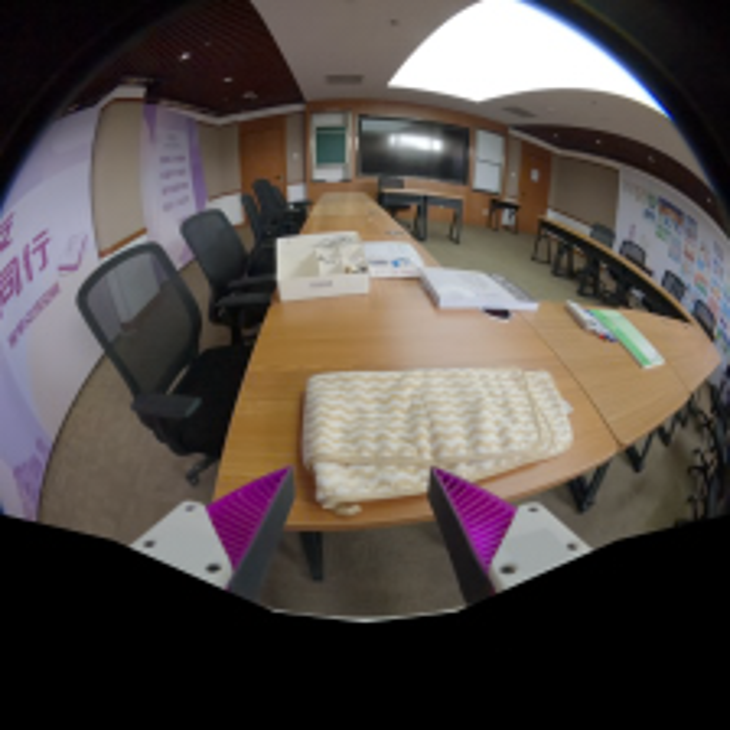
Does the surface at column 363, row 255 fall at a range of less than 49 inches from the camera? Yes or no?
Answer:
yes
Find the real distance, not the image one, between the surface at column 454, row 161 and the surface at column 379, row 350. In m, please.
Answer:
roughly 6.073 meters
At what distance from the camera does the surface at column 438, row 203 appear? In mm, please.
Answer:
roughly 3566 millimeters
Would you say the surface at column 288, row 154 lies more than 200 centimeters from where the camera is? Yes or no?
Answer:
yes
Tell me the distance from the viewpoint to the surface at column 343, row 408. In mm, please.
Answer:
roughly 352 millimeters
